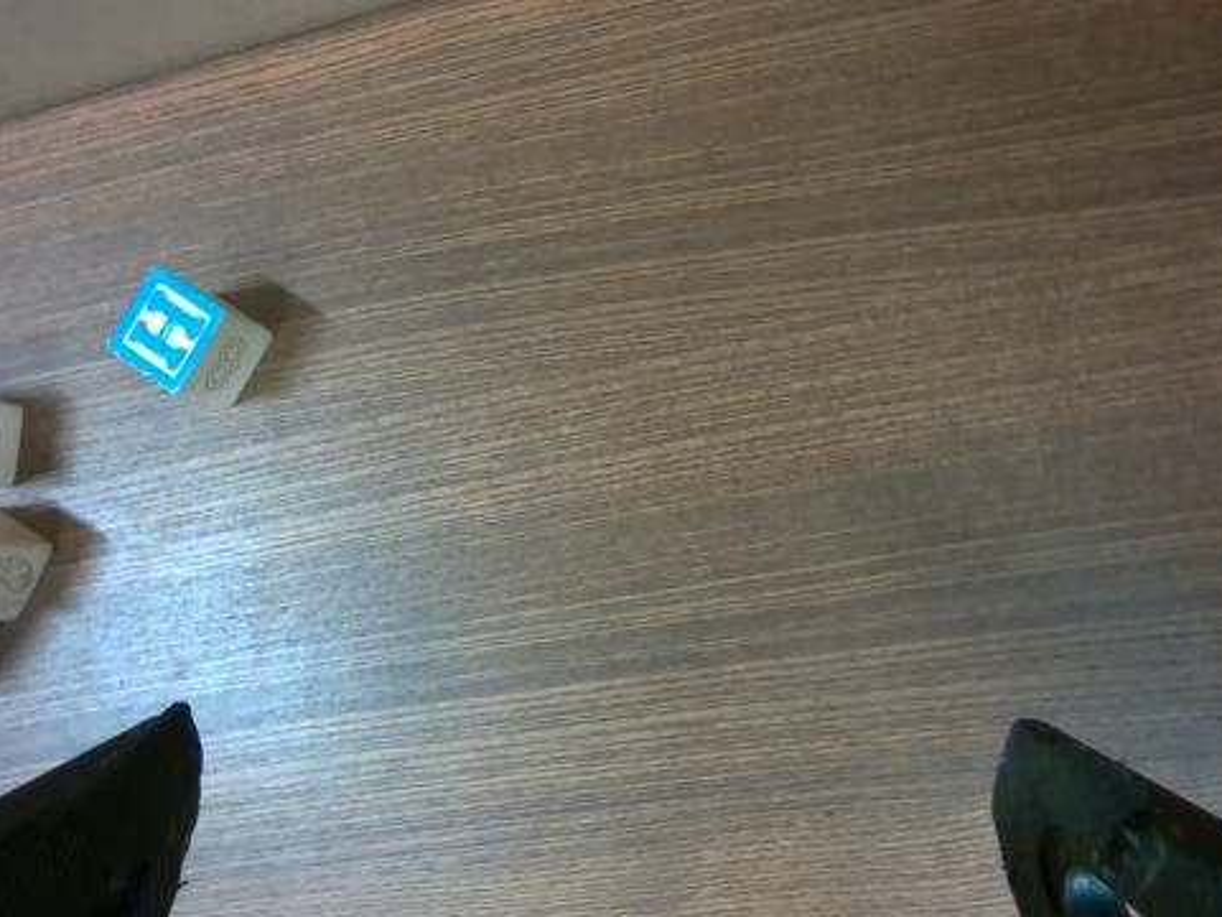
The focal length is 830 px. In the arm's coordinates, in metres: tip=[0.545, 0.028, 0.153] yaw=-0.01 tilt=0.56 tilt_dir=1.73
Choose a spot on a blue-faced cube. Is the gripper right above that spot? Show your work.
Blue-faced cube: at (189, 342)
Spot straight below the gripper: (655, 634)
Error right in the image: about -0.140 m
Error up in the image: about 0.087 m
Image right, in the arm's axes = (cos(yaw), sin(yaw)) = (cos(-0.01), sin(-0.01)) = (1.000, -0.010)
Image up, in the arm's axes = (-sin(yaw), cos(yaw)) = (0.010, 1.000)
Move = error right * image right + error up * image up = -0.140 * (1.000, -0.010) + 0.087 * (0.010, 1.000) = (-0.139, 0.088) m
New position = tip + move = (0.545, 0.028) + (-0.139, 0.088) = (0.406, 0.116) m
Distance to move = sqrt((-0.139)^2 + 0.088^2) = 0.165 m
Lined up (within 0.02 m)? 0.165 >= 0.02, so no
